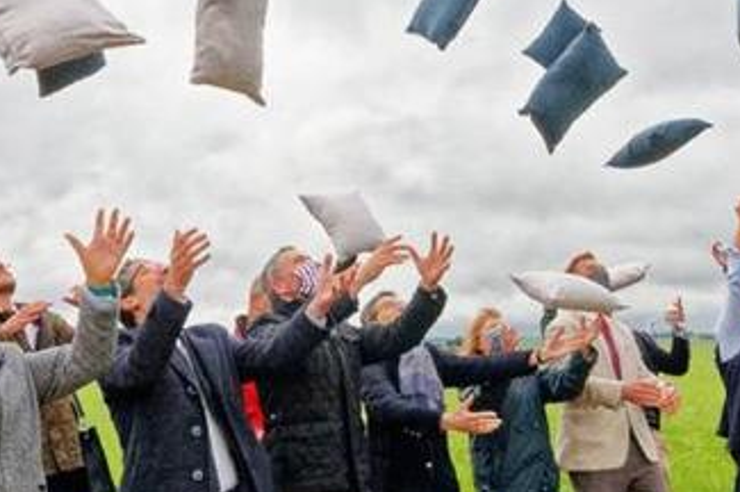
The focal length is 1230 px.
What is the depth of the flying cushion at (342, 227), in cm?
503.9
